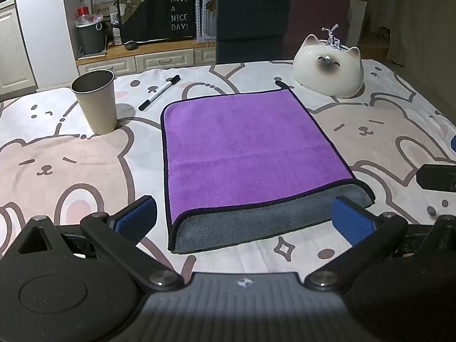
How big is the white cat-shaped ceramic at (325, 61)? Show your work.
Real span: about 18.1 cm
Edges: (304, 38), (355, 95)
Span in pixels = sqrt((355 - 304)^2 + (95 - 38)^2) = 76 px
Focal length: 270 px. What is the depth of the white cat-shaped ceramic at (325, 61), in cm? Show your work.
Distance = focal length * real span / span in pixels = 270 * 18.1 / 76 = 64.3 cm
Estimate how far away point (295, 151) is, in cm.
46.5
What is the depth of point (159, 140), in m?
0.469
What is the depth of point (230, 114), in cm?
53.3
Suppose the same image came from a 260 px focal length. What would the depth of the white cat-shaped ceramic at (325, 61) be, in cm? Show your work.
Distance = focal length * real span / span in pixels = 260 * 18.1 / 76 = 61.9 cm
